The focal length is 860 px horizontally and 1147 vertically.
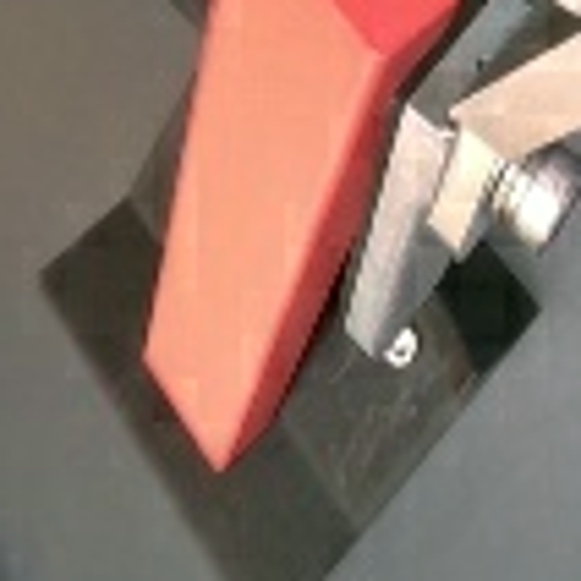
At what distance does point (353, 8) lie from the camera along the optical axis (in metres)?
0.157

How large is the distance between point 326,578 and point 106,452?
0.330 feet

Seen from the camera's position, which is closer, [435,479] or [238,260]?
[238,260]

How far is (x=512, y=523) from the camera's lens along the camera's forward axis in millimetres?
271

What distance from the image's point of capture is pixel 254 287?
0.215m

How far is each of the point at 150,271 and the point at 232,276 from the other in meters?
0.086

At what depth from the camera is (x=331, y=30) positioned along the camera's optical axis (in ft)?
0.522

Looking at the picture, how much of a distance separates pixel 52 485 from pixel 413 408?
15.7 cm

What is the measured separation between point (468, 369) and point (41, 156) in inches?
7.87

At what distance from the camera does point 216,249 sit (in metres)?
0.222

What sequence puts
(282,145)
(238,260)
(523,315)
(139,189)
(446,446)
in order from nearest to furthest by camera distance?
(282,145)
(238,260)
(523,315)
(446,446)
(139,189)

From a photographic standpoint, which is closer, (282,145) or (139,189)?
(282,145)

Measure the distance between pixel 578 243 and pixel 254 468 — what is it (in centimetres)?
10.9

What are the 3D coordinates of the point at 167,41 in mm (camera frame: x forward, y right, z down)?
(303, -44, -67)

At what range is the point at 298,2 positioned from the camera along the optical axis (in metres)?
0.162

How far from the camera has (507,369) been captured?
0.267 metres

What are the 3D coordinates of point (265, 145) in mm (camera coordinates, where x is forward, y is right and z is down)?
(188, -6, -24)

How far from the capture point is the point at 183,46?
30.0 centimetres

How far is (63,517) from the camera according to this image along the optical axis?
1.130 feet

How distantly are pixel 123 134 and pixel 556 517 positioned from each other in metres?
0.173

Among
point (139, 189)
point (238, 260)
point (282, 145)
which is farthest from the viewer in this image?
point (139, 189)

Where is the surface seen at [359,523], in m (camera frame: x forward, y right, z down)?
(0.284, 0.021, 0.056)

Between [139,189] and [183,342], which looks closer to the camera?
[183,342]
